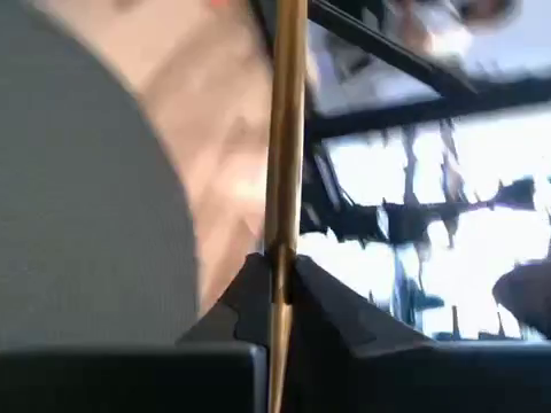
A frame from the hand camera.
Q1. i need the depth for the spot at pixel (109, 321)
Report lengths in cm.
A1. Approximately 23.3 cm.

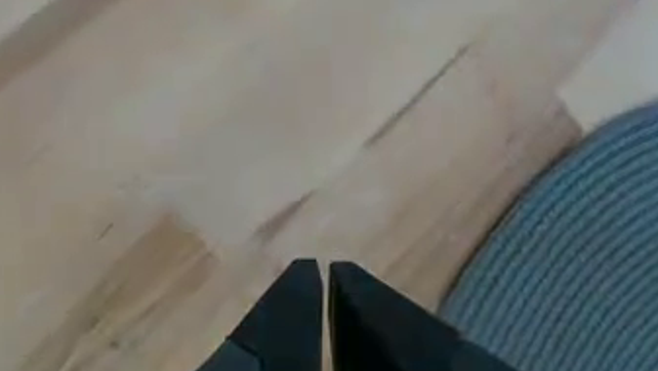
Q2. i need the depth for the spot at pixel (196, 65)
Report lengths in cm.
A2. Approximately 18.2 cm.

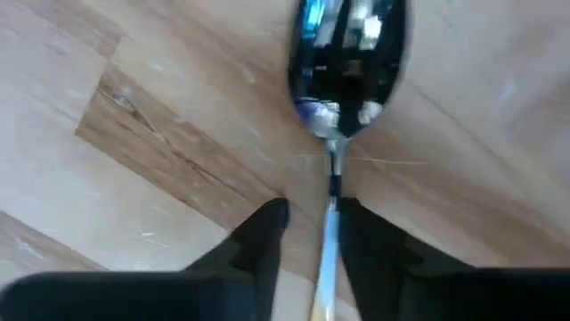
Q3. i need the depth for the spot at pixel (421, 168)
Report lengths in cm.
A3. Approximately 9.5 cm.

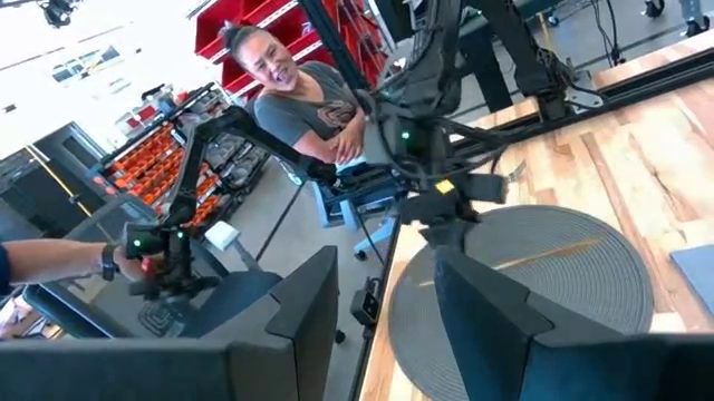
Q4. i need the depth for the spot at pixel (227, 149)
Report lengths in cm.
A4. Approximately 442.8 cm.

